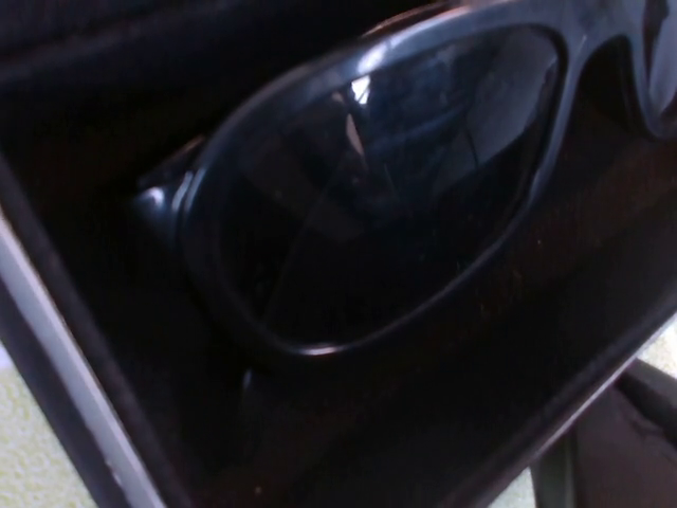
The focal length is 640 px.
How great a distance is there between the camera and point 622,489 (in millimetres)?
71

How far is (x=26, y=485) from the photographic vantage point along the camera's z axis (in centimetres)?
8.8

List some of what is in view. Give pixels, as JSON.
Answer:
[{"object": "case wall", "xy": [65, 360]}]
